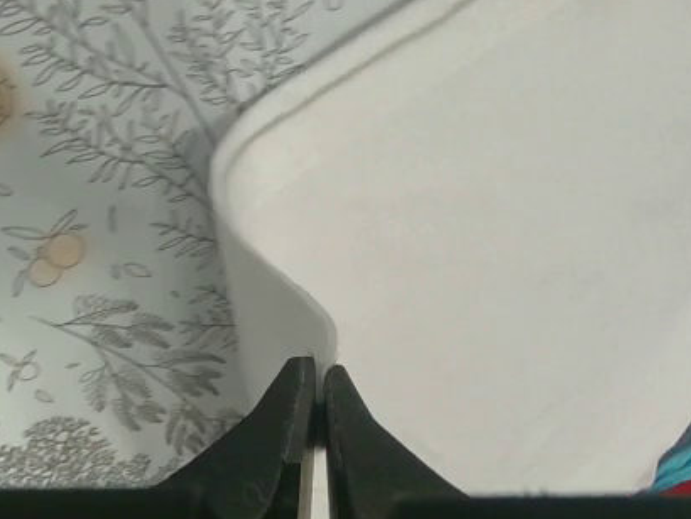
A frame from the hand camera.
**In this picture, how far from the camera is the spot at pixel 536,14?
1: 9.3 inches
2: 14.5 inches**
1

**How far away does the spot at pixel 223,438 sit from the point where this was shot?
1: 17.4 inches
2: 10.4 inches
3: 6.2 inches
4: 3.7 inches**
4

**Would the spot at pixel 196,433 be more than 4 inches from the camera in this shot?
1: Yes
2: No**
1

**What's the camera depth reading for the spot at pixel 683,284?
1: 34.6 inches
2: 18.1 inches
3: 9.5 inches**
2

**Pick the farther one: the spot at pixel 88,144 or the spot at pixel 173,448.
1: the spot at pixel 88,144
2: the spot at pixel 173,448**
2

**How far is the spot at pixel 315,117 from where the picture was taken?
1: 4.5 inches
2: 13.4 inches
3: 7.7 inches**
3

